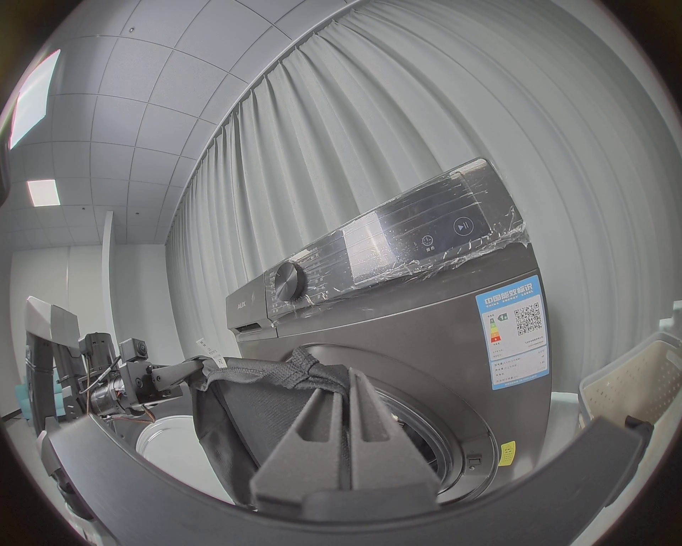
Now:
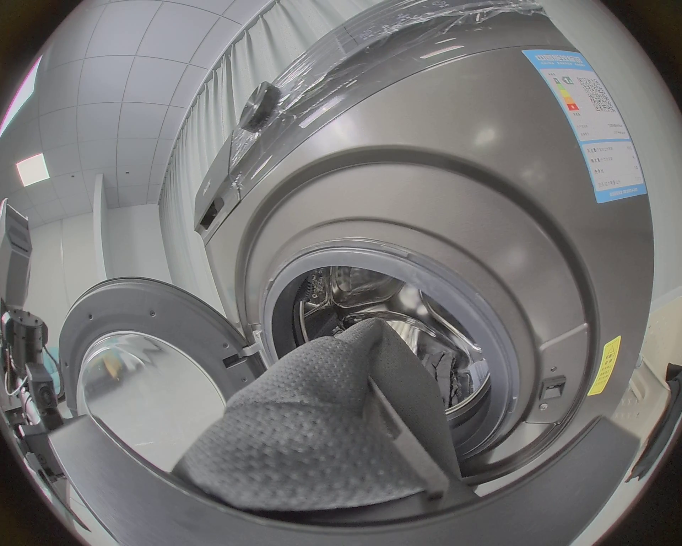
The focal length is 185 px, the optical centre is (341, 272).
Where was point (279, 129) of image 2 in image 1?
[308, 310]
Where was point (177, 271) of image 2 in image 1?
[181, 314]
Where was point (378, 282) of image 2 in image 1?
hidden
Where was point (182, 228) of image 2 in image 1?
[190, 276]
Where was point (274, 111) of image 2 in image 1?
[304, 295]
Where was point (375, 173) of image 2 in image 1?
[371, 358]
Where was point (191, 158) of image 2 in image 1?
[200, 211]
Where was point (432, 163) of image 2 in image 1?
[401, 364]
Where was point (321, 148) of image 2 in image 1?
[339, 337]
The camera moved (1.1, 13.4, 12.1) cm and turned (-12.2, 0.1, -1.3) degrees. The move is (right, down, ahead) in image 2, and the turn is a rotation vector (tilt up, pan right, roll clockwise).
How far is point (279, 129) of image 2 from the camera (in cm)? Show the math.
Same point in image 1: (308, 310)
Lens distortion: too large to triangulate
Depth by eye ≈ 14.5 cm
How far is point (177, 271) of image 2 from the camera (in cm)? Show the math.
Same point in image 1: (181, 314)
Lens distortion: too large to triangulate
Depth by eye ≈ 232.3 cm
